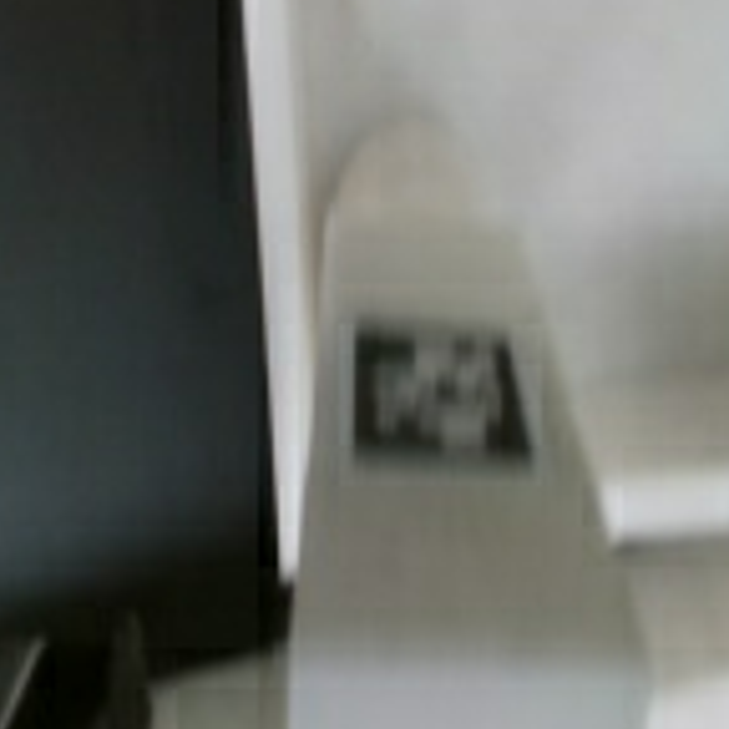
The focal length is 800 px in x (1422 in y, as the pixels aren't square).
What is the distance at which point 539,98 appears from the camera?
152 mm

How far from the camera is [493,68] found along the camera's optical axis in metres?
0.150

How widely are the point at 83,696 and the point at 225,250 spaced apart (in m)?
0.088

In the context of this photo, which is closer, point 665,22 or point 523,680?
point 523,680

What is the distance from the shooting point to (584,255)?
15.9 centimetres

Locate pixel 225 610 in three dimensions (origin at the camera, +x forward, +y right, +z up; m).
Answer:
(0.182, -0.031, -0.030)

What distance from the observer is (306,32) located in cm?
14.8

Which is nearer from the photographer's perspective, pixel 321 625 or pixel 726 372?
pixel 321 625

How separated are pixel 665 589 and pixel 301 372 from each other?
0.083m

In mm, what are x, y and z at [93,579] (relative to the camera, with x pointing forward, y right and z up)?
(180, -58, -26)

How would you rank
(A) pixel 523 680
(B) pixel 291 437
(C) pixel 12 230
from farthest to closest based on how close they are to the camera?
(C) pixel 12 230
(B) pixel 291 437
(A) pixel 523 680

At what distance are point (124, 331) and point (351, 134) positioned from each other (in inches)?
2.06

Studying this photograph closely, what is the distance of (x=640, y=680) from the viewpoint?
7.1 cm

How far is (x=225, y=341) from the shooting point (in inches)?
6.57

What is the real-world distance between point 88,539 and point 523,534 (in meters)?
0.124

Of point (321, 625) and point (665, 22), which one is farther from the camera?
point (665, 22)

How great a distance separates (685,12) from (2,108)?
13.0 cm

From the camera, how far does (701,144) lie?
0.154 metres

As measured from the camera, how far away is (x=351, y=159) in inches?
6.05

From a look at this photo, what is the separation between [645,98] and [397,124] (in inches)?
1.92

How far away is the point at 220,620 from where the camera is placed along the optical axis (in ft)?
0.600

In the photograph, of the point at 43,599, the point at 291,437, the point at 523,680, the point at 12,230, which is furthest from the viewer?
the point at 43,599

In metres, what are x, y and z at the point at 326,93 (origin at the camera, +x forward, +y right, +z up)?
(0.151, -0.007, 0.029)
